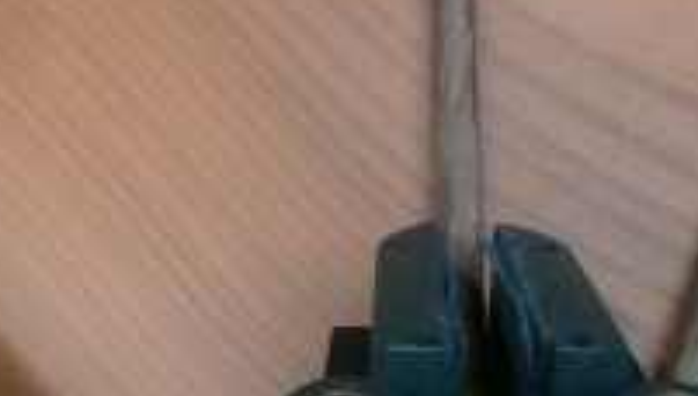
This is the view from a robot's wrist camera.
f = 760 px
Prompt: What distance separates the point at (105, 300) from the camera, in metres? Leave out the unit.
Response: 0.118

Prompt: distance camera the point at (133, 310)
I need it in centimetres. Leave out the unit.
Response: 11.7

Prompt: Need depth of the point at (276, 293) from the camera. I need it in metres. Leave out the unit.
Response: 0.116

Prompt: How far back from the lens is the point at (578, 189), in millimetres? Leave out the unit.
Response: 118

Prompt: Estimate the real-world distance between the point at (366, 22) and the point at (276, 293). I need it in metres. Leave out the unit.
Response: 0.048

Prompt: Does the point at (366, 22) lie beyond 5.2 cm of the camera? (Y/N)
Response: Y.

